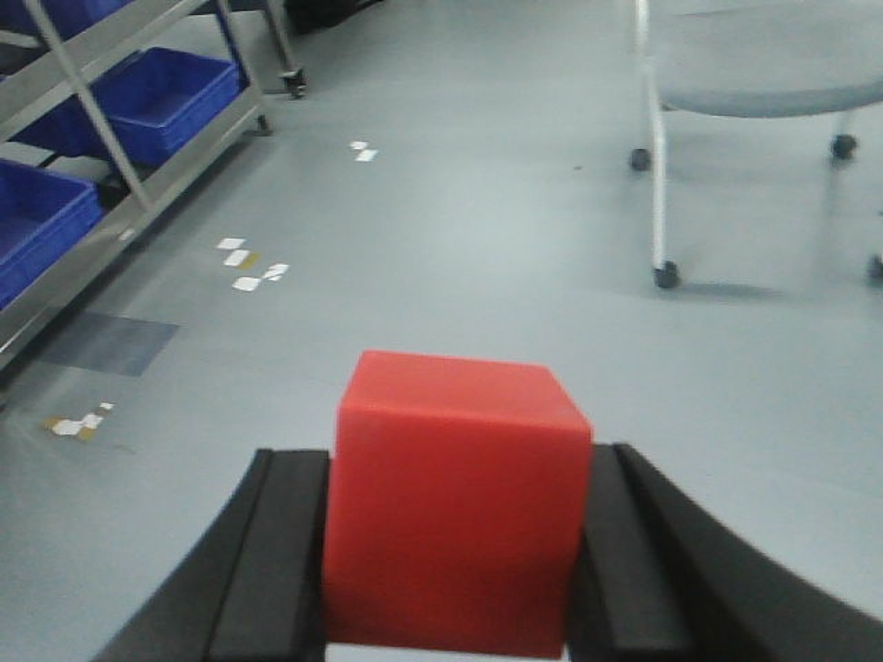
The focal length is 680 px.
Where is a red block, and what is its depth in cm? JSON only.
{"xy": [461, 462], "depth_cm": 8.8}
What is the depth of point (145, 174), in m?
1.974
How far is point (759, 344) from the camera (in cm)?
138.4
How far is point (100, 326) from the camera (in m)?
1.785
